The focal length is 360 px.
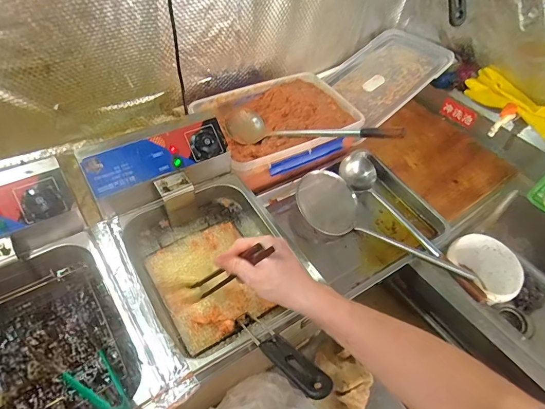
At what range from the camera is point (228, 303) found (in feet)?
1.979

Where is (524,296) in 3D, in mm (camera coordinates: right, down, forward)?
(678, 247, 977)

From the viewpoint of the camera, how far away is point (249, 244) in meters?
0.483

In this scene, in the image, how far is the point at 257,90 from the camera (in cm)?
99.4

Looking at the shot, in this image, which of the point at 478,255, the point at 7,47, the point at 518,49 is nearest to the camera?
the point at 7,47

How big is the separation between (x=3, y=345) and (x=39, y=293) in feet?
0.291

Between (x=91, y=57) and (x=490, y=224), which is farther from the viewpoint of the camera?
(x=490, y=224)

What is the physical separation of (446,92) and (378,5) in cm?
32.6

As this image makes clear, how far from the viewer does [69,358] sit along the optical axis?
551 mm

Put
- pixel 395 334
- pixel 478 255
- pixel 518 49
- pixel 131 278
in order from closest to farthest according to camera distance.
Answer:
pixel 395 334, pixel 131 278, pixel 518 49, pixel 478 255

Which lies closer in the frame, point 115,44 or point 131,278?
point 131,278

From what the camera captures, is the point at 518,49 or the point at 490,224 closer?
the point at 518,49

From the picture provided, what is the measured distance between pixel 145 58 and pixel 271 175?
394 mm

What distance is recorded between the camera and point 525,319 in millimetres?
976

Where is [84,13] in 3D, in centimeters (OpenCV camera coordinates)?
(-35.9, -36.6, 69.4)

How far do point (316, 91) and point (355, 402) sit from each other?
757 mm

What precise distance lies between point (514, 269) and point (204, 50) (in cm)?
97.9

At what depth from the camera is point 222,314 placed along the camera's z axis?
589mm

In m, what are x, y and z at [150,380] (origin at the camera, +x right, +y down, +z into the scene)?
(-0.167, 0.241, 0.497)

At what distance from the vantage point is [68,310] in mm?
597

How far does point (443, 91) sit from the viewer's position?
1.100 m

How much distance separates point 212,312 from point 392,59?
0.920 meters

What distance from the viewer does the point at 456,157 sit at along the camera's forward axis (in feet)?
3.395
